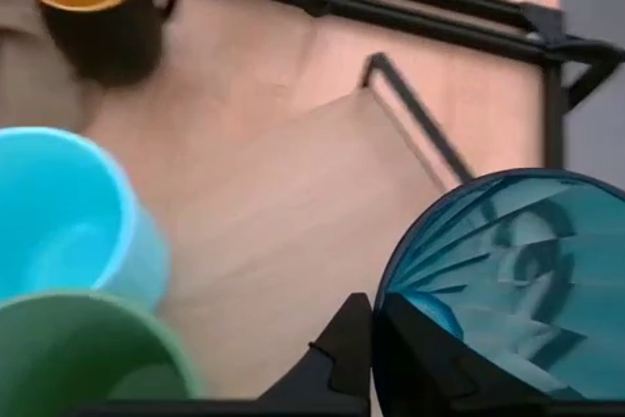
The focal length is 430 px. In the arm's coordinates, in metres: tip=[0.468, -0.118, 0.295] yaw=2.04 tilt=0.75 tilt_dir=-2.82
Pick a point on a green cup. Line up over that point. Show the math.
Green cup: at (42, 367)
Spot straight below the gripper: (312, 366)
Error right in the picture ≈ -0.112 m
Error up in the picture ≈ -0.009 m
Picture right, in the arm's axes = (cos(yaw), sin(yaw)) = (cos(2.04), sin(2.04)) = (-0.452, 0.892)
Picture up, in the arm's axes = (-sin(yaw), cos(yaw)) = (-0.892, -0.452)
Move = error right × picture right + error up × picture up = -0.112 × (-0.452, 0.892) + (-0.009) × (-0.892, -0.452) = (0.059, -0.096) m
Goal = tip + move = (0.468, -0.118) + (0.059, -0.096) = (0.527, -0.214) m
Length of the move = √(0.059² + (-0.096)²) = 0.113 m
Lined up already (within 0.02 m)? 0.113 ≥ 0.02, so no
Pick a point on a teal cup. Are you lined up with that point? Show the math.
Teal cup: at (566, 289)
Spot straight below the gripper: (312, 366)
Error right in the picture ≈ 0.065 m
Error up in the picture ≈ 0.012 m
Picture right, in the arm's axes = (cos(yaw), sin(yaw)) = (cos(2.04), sin(2.04)) = (-0.452, 0.892)
Picture up, in the arm's axes = (-sin(yaw), cos(yaw)) = (-0.892, -0.452)
Move = error right × picture right + error up × picture up = 0.065 × (-0.452, 0.892) + 0.012 × (-0.892, -0.452) = (-0.040, 0.053) m
Goal = tip + move = (0.468, -0.118) + (-0.040, 0.053) = (0.428, -0.065) m
Length of the move = √((-0.040)² + 0.053²) = 0.066 m
Lined up (within 0.02 m)? 0.066 ≥ 0.02, so no
